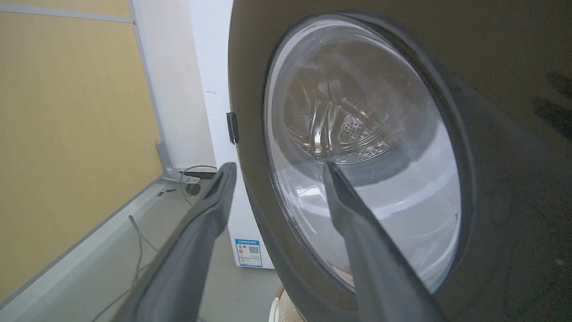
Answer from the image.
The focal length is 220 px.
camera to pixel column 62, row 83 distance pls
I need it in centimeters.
66 cm
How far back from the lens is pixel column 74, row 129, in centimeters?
70 cm
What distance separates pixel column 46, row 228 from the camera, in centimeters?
63 cm
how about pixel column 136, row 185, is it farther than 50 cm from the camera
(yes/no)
yes
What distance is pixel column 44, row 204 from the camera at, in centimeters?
63 cm
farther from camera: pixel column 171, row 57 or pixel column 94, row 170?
pixel column 171, row 57
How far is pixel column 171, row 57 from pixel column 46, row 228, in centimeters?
76 cm
